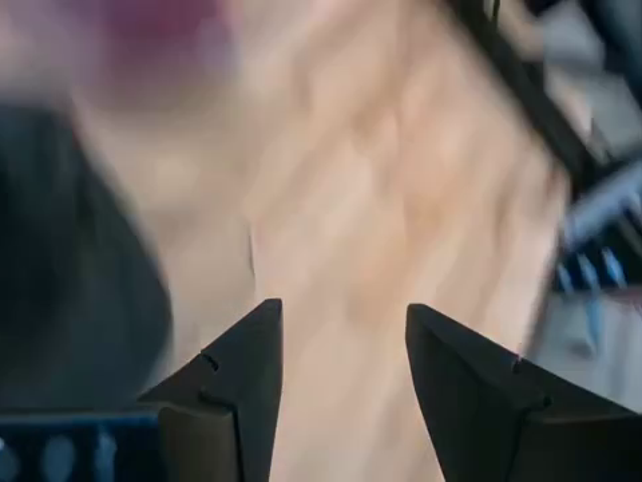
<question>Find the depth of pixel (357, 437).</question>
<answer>About 0.349 m.</answer>
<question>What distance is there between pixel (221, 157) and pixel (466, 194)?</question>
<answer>About 0.293 m apart.</answer>
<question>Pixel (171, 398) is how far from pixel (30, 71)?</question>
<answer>approx 0.316 m</answer>
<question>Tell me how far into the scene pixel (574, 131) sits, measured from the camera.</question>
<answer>About 0.658 m.</answer>
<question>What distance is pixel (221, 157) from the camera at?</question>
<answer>0.347 m, roughly.</answer>
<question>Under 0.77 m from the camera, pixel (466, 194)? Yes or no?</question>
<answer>Yes.</answer>
